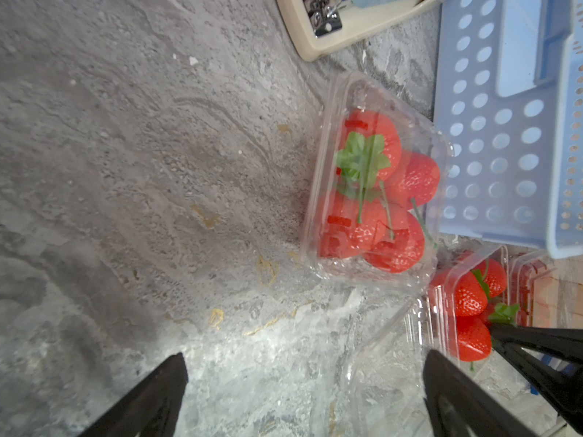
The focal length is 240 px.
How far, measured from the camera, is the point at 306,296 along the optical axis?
0.152 meters

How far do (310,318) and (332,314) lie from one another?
18 millimetres

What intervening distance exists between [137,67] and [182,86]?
17 millimetres

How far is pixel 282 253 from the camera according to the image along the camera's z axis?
14.3cm

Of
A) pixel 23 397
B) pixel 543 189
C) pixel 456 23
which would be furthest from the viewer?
pixel 456 23

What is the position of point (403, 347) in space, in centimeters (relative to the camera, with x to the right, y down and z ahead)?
(9.5, 10.3, 20.0)

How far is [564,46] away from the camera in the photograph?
0.123 meters

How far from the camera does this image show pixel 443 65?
0.192 metres

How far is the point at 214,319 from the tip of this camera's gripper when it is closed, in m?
0.054

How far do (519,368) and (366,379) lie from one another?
131mm

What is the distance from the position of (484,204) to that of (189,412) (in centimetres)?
21.0

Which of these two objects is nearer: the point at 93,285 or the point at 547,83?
the point at 93,285

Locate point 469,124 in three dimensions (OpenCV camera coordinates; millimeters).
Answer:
(129, -63, 171)

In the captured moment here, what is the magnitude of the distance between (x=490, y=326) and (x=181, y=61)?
0.929 feet

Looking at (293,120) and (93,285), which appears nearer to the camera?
(93,285)

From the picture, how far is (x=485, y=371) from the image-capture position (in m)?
0.280

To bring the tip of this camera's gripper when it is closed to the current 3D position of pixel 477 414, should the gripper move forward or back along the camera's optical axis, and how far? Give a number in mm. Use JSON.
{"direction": "back", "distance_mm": 32}

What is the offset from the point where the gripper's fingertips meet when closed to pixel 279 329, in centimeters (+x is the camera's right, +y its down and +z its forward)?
(-1.2, 0.9, 5.0)

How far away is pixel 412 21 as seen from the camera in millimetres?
184

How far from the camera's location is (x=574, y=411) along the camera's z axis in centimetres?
16.7

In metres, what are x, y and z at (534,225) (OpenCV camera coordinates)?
(0.139, 0.004, 0.133)

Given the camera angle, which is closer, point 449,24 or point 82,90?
point 82,90

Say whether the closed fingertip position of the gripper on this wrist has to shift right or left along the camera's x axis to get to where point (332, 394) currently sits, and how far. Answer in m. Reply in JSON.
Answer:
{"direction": "right", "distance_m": 0.023}

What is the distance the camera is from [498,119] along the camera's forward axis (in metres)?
0.154

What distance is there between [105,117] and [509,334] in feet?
0.984

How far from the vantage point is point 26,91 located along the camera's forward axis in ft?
0.302

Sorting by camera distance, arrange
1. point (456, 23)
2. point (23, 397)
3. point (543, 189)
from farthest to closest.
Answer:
point (456, 23) > point (543, 189) > point (23, 397)
